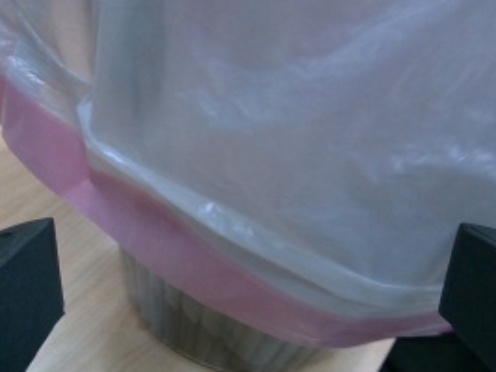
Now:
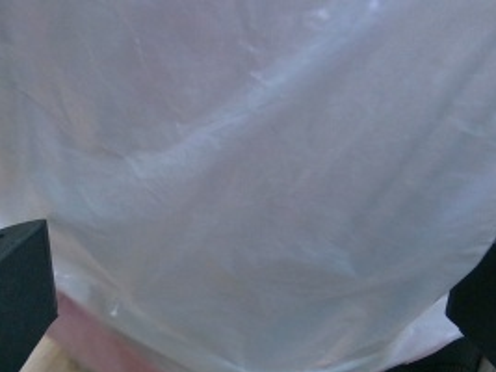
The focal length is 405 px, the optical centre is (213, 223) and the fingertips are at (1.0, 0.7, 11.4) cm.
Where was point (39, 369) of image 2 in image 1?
[113, 325]
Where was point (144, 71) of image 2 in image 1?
out of view
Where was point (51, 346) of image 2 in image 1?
[124, 301]
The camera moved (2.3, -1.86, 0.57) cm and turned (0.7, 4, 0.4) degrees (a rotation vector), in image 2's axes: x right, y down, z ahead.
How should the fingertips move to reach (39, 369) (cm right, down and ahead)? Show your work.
Same point in image 1: (113, 325)
Lens distortion: small
Without the rotation = (113, 325) rotated by (-0.7, -4, -0.4) degrees = (83, 333)
Parallax in x = 83 - 39 = 44 px
Pixels from centre = 83 - 213 = -130 px
Depth = (focal length × move right - pixels from centre × move ahead) / parallax = (405 × 2.3 - (-130) × 0.57) / 44 = (931.5 - (-74.1)) / 44 = 1005.6 / 44 = 22.9 cm
Right of the camera = (x - centre x) × depth / focal length = (39 - 213) × 22.9 / 405 = -9.8 cm
Down from the camera = (y - centre y) × depth / focal length = (369 - 223) × 22.9 / 405 = 8.3 cm
Offset = (right, down, depth) - fingertips = (-9.8, 8.3, 22.9) - (1.0, 0.7, 11.4) = (-10.8, 7.6, 11.5) cm
Between the fingers? no
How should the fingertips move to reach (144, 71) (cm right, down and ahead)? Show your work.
Same point in image 1: out of view, so can't triangulate
Estimated depth ≈ 8.4 cm
Right of the camera = (x - centre x) × depth / focal length = (144 - 213) × 8.4 / 405 = -1.4 cm
Down from the camera = (y - centre y) × depth / focal length = (71 - 223) × 8.4 / 405 = -3.2 cm
Offset = (right, down, depth) - fingertips = (-1.4, -3.2, 8.4) - (1.0, 0.7, 11.4) = (-2.4, -3.9, -3.0) cm
Between the fingers? no
